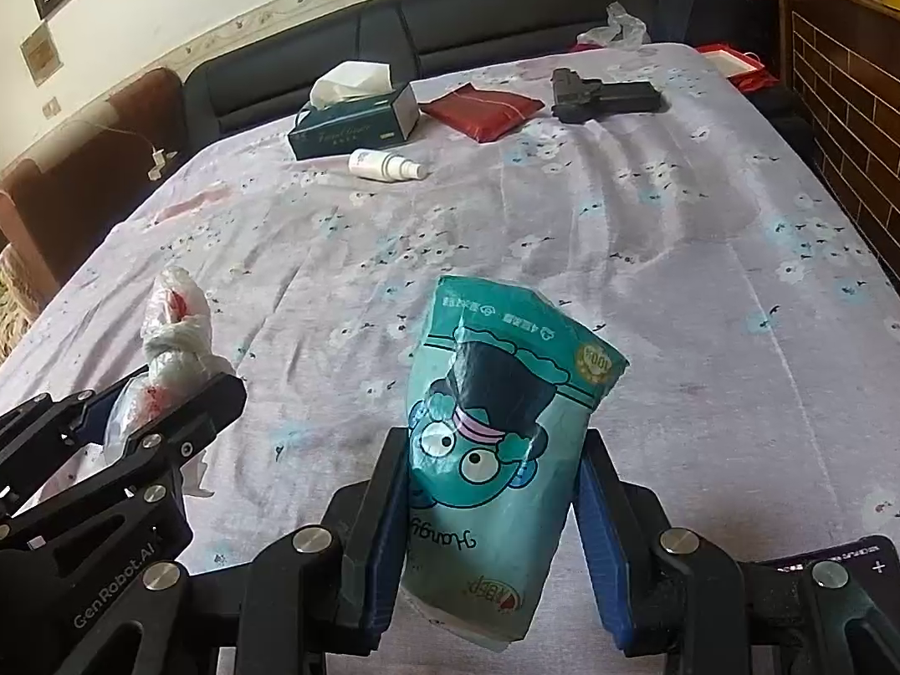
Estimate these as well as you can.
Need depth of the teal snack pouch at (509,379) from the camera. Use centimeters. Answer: 11.5 centimeters
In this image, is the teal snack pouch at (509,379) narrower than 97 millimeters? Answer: yes
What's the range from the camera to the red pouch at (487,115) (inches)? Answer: 20.8 inches
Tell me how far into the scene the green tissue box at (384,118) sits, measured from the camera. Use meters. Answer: 0.540 meters
